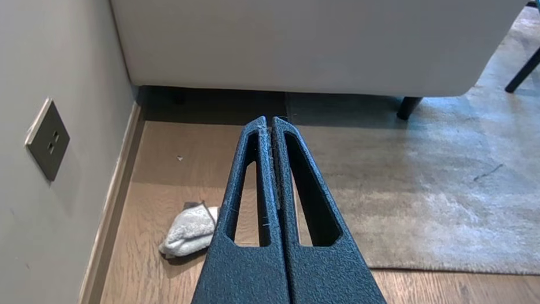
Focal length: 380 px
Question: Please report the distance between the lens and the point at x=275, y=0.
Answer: 0.741 m.

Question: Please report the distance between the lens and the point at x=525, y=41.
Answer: 1.430 m.

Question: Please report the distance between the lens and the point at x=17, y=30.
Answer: 0.414 m.

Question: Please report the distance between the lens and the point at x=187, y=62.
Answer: 0.844 m.

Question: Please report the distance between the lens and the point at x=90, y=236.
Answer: 0.679 m.

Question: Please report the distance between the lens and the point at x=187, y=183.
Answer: 0.902 m.

